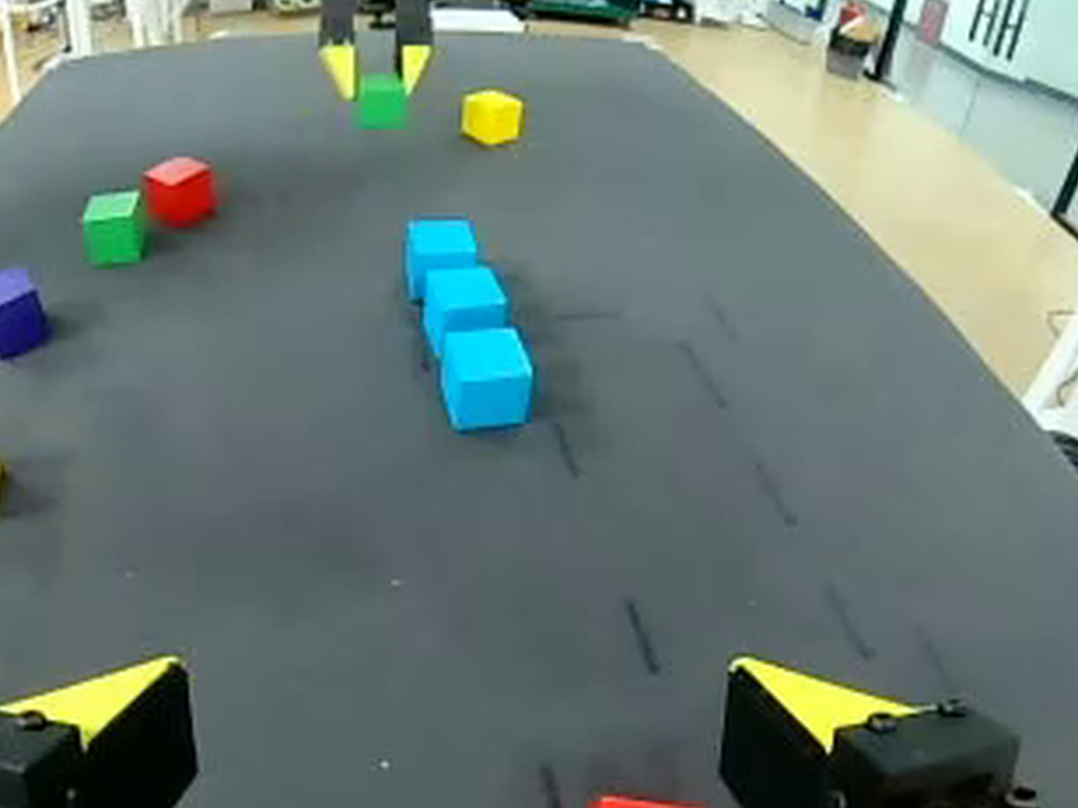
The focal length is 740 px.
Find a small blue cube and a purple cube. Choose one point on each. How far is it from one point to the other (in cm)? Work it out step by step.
Small blue cube: pixel (481, 365), depth ≈ 29.2 cm
Purple cube: pixel (15, 316), depth ≈ 30.3 cm
Gap across the image ≈ 22.6 cm
Depth gap = 30.3 - 29.2 = 1.1 cm
Total distance = √(gap across the image² + depth gap²) = √(22.6² + 1.1²) = 22.6 cm
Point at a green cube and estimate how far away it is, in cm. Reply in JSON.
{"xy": [117, 225], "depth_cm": 35.9}
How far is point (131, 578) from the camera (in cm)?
23.7
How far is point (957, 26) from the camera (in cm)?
307.2
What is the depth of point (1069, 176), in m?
2.58
